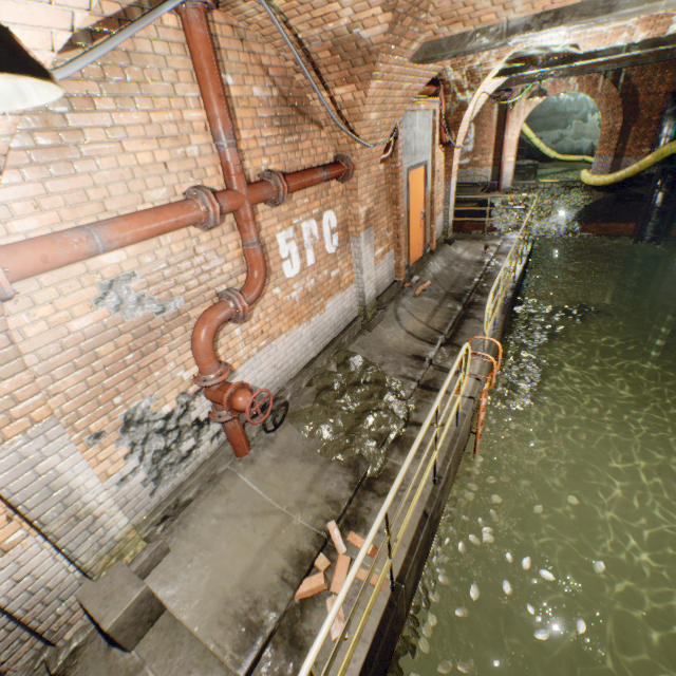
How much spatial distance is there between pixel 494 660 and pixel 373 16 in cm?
962

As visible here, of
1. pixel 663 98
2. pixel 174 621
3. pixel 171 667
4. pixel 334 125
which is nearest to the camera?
pixel 171 667

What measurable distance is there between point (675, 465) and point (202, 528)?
12.3 m

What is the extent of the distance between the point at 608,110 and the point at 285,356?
17.5 meters

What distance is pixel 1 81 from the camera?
655 millimetres

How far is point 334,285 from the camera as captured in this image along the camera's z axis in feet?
18.1

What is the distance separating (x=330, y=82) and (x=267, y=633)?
18.4ft

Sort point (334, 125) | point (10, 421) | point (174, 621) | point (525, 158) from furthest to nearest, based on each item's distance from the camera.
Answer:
1. point (525, 158)
2. point (334, 125)
3. point (174, 621)
4. point (10, 421)

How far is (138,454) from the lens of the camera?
3150 millimetres

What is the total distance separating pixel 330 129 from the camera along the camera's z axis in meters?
4.56

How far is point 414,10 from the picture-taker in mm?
3092

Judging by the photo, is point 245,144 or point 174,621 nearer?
point 174,621

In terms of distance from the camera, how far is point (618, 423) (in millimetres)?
10812

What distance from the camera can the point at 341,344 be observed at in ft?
19.3

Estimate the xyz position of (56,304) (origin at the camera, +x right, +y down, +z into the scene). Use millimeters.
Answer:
(-2009, -237, 2412)

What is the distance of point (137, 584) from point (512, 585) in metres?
7.60

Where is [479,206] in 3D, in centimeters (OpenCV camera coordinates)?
(657, -612, 1574)

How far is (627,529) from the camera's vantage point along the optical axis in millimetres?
8203

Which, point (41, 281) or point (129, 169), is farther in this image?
point (129, 169)

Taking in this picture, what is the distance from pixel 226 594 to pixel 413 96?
6.60 m

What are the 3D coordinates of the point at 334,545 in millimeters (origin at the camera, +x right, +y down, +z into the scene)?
(-39, 2183, 3555)

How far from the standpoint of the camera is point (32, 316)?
7.57ft
